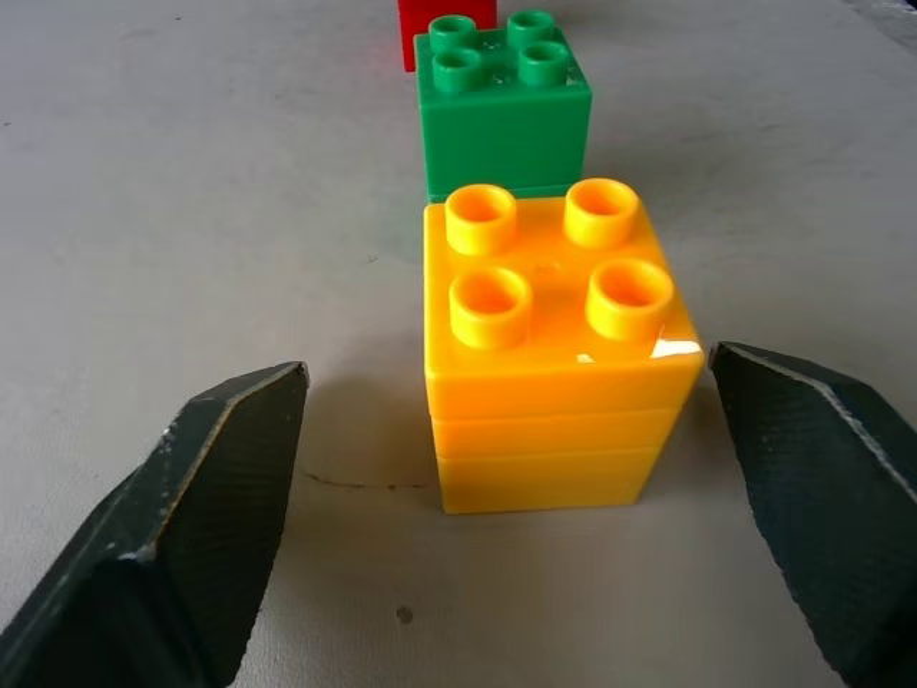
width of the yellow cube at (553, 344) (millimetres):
33
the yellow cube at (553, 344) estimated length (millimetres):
47
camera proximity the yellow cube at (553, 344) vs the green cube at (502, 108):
yellow cube
